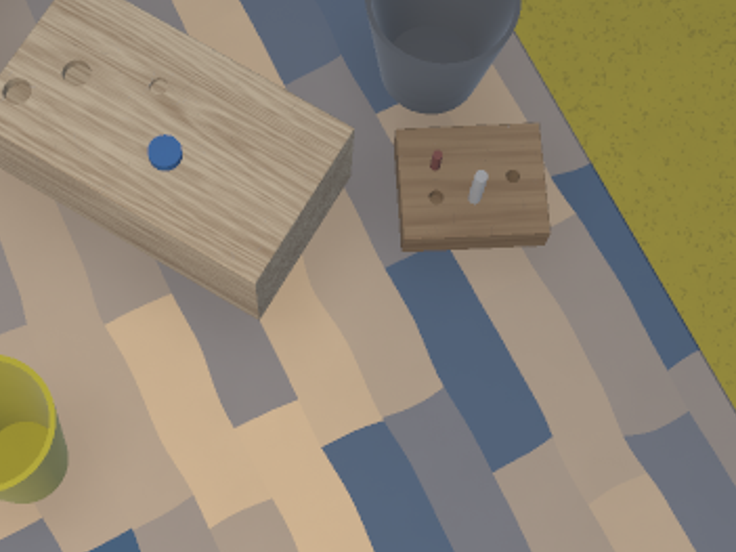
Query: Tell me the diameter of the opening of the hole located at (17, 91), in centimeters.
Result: 1.5 cm
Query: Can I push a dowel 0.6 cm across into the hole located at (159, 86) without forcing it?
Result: yep
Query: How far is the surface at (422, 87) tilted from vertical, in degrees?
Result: 8°
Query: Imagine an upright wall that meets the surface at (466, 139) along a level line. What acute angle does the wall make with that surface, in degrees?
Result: 90°
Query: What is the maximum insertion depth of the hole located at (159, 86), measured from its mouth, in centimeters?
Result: 0.4 cm
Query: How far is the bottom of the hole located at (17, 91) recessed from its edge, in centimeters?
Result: 0.8 cm
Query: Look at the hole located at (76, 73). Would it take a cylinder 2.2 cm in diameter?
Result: nope
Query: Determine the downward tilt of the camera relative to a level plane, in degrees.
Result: 73°
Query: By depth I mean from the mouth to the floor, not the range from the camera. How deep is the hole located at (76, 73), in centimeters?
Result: 0.7 cm
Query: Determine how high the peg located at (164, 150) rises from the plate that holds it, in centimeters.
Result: 0.7 cm
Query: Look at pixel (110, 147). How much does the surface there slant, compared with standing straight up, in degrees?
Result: 90°
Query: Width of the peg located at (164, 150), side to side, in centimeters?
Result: 1.8 cm
